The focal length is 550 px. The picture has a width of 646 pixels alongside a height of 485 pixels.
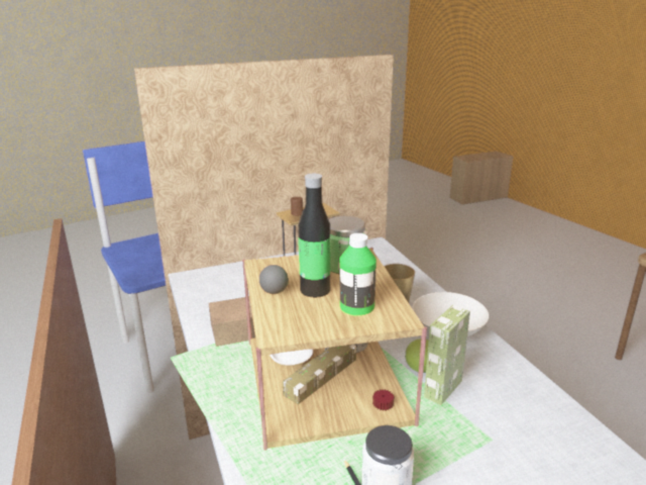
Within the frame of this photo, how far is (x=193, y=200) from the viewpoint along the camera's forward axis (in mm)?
1538

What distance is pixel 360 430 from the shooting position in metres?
1.015

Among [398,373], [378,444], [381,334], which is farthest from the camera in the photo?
[398,373]

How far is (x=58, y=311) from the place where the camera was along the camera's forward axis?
1120mm

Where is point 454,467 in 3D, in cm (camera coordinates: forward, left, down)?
(94.7, -22.7, 38.7)

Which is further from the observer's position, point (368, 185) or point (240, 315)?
point (368, 185)

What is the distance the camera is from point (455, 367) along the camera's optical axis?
109.4 centimetres

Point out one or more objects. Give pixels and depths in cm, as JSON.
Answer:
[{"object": "box", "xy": [230, 321], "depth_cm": 125.4}, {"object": "gear", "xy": [383, 399], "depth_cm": 105.4}, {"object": "bottle", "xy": [314, 241], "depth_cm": 99.2}]

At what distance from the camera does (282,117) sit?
5.044 ft

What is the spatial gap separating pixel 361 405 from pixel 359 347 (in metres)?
0.169

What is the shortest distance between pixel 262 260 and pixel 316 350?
23.7 centimetres

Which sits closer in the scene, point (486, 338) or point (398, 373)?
point (398, 373)

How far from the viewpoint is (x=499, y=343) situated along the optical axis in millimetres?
1276

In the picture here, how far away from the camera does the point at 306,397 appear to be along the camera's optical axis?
1084 mm

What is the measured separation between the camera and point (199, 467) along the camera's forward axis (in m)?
1.755

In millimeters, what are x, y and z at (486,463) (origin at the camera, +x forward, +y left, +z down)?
(954, -283, 383)

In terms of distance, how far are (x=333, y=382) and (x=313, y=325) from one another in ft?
0.753

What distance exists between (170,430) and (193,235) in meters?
0.759
